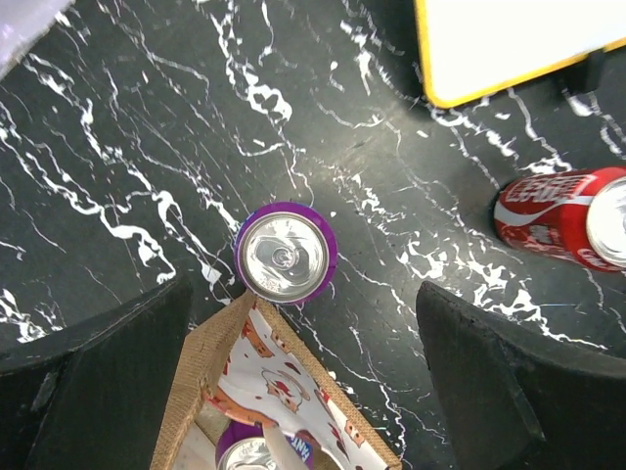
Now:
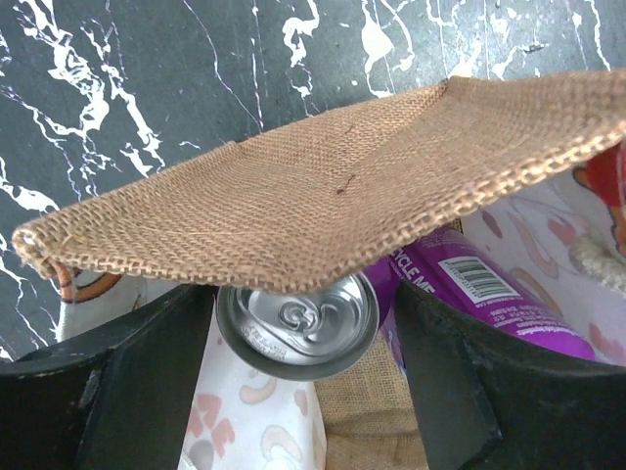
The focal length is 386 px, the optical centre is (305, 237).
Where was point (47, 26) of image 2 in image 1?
[13, 314]
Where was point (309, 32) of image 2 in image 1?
[172, 278]
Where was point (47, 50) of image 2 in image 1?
[14, 327]
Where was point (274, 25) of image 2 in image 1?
[151, 280]
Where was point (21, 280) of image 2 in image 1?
out of view
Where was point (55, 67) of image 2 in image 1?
[21, 336]
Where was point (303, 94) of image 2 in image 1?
hidden
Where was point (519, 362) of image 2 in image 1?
on the gripper
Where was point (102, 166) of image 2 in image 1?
hidden
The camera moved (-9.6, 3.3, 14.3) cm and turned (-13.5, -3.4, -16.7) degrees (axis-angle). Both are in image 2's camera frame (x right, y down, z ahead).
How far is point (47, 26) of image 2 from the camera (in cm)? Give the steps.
Same point in image 1: (13, 314)
Lens distortion: small
Without the rotation = (13, 314) rotated by (13.5, 3.4, 16.7) degrees = (49, 142)
Disparity in y = 142 - 26 = 116 px
Pixels from centre = 142 - 237 = -95 px
Depth = (focal length × move down - pixels from centre × move ahead) / disparity = (386 × 3.3 - (-95) × 14.3) / 116 = (1273.8 - (-1358.5)) / 116 = 2632.3 / 116 = 22.7 cm
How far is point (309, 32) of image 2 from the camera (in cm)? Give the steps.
Same point in image 1: (172, 278)
Lens distortion: small
Without the rotation = (172, 278) rotated by (13.5, 3.4, 16.7) degrees = (202, 151)
Disparity in y = 151 - 32 = 119 px
Pixels from centre = 151 - 237 = -86 px
Depth = (focal length × move down - pixels from centre × move ahead) / disparity = (386 × 3.3 - (-86) × 14.3) / 119 = (1273.8 - (-1229.8)) / 119 = 2503.6 / 119 = 21.0 cm
